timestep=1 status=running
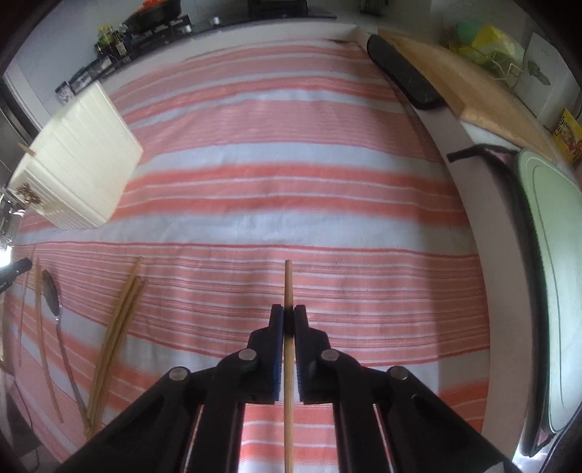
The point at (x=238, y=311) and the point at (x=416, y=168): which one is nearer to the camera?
point at (x=238, y=311)
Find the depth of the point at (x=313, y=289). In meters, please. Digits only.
0.148
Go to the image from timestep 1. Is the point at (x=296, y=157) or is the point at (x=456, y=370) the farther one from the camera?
point at (x=296, y=157)
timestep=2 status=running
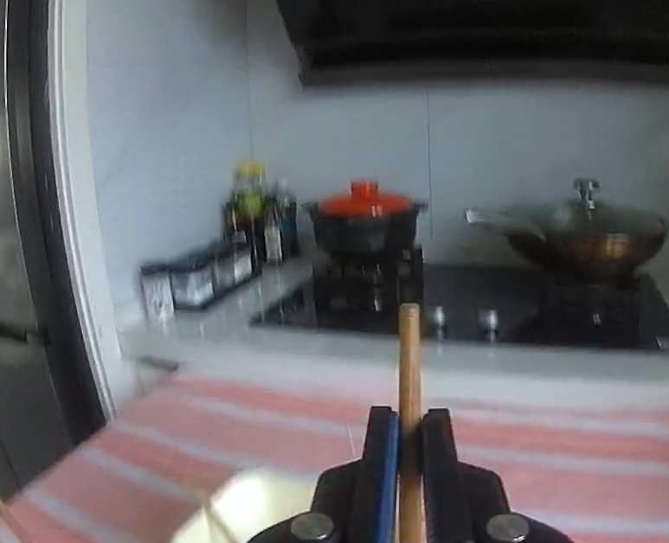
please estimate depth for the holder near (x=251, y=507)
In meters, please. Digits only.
0.410
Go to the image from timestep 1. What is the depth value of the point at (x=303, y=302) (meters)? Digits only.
0.145
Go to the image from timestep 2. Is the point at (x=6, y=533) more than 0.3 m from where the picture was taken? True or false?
True.
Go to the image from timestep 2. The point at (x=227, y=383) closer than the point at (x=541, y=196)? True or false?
True.
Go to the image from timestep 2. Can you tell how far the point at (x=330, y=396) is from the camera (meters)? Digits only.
0.782
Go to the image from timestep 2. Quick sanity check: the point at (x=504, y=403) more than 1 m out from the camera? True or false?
False.
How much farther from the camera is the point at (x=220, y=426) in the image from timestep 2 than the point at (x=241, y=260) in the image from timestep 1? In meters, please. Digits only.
0.562
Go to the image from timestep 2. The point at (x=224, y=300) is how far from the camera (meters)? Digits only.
1.080
